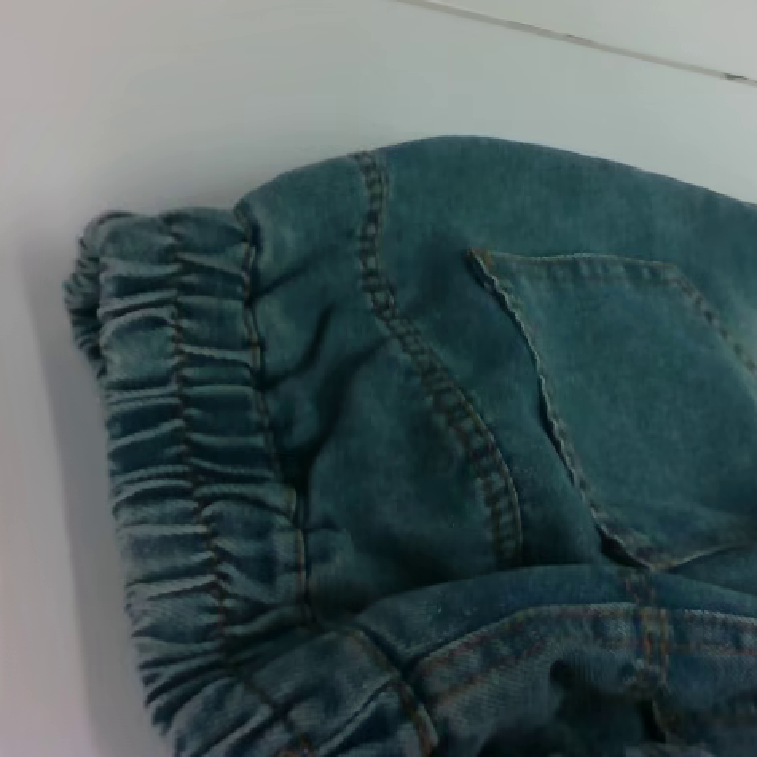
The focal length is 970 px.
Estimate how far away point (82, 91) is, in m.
0.28
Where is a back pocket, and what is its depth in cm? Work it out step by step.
Position in the image: (663, 418)
Edges: (595, 255), (724, 548)
Apparent span = sqrt((724 - 595)^2 + (548 - 255)^2) = 320 px
True span: about 11.1 cm
Distance = focal length * true span / apparent span = 970 * 11.1 / 320 = 33.6 cm
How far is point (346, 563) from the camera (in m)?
0.24
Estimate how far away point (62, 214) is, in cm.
25.7
